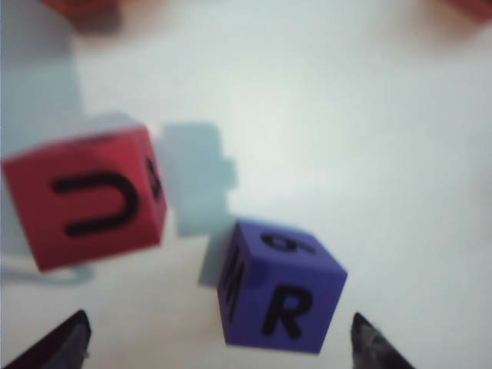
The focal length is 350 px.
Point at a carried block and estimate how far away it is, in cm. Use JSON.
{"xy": [88, 195], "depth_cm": 14.2}
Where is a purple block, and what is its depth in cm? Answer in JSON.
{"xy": [280, 284], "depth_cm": 16.4}
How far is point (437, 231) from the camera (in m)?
0.242
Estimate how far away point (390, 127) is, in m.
0.217
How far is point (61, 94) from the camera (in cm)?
17.9
